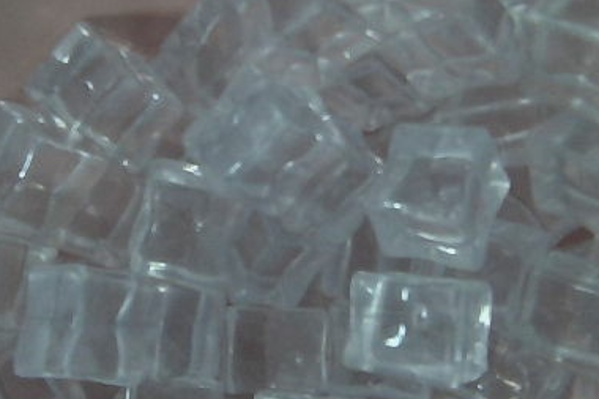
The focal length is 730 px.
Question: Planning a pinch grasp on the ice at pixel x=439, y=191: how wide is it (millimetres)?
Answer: 25mm

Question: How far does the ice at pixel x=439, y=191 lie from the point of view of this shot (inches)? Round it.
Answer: 6in

